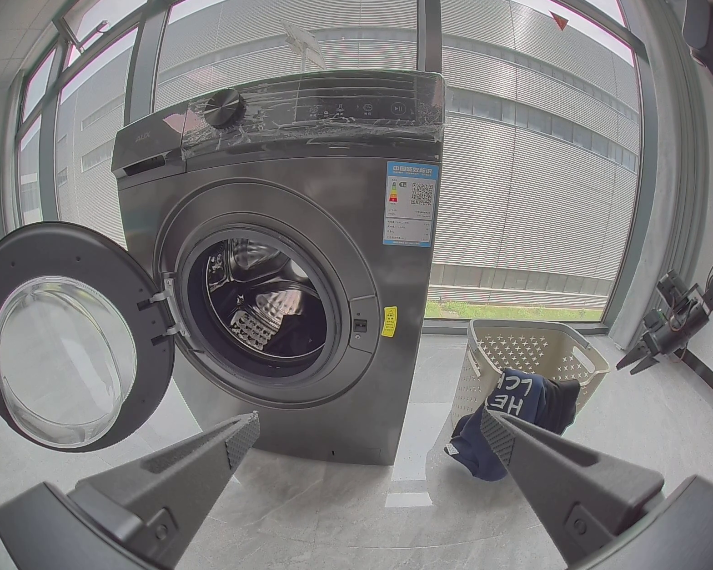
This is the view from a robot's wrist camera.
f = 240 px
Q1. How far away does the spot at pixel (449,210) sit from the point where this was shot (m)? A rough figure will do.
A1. Around 1.03m

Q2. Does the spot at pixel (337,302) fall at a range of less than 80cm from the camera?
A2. Yes

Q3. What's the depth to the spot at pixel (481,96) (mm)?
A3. Around 824mm

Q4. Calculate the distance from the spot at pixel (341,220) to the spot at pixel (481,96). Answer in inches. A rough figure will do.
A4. Around 43in

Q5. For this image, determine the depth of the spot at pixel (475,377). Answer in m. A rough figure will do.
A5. Around 0.52m

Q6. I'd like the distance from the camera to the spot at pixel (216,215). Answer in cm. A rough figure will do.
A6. Around 34cm

